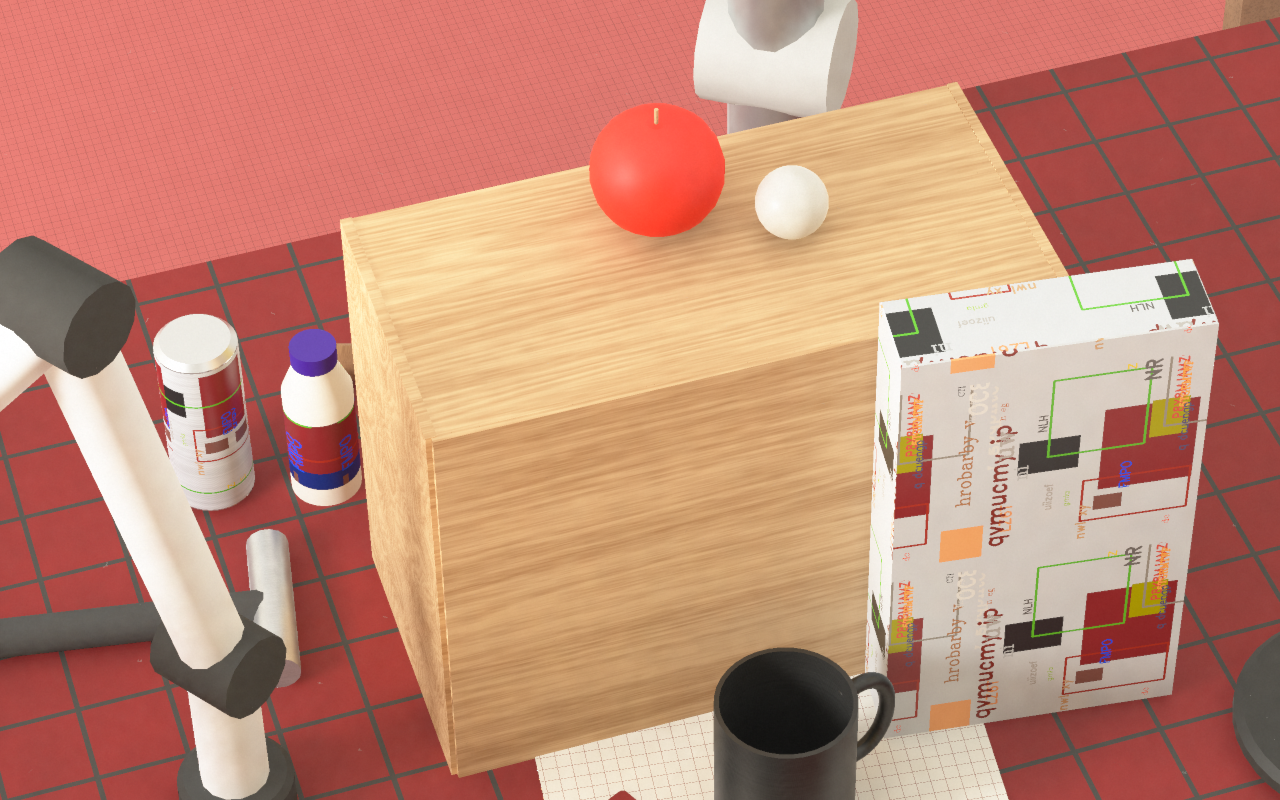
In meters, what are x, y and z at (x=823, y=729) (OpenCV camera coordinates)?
(0.110, 0.197, 2.306)

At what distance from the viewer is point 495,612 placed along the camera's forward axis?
7.376 feet

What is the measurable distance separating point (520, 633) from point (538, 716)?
7.9 centimetres

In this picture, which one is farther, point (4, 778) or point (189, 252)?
point (189, 252)

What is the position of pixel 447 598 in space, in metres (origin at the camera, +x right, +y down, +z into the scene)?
(-0.111, 0.115, 2.227)

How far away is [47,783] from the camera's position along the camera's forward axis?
2.345 meters

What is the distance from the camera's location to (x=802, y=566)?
2306 millimetres

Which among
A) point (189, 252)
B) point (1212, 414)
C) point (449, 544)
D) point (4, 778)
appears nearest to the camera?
point (449, 544)

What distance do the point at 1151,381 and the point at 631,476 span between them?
11.79 inches

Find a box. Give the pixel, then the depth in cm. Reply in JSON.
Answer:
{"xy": [1035, 493], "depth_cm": 222.3}

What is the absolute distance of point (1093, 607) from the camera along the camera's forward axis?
230.5 cm

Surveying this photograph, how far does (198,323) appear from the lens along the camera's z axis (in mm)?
2432

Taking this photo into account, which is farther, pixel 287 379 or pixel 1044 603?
pixel 287 379

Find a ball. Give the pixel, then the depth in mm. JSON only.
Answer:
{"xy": [791, 202], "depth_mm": 2214}

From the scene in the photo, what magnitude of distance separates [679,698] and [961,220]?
346 millimetres

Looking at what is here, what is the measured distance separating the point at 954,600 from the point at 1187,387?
200 mm

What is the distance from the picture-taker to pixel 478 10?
167.56 inches

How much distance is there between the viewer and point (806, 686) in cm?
228.7

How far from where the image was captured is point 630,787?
7.657ft
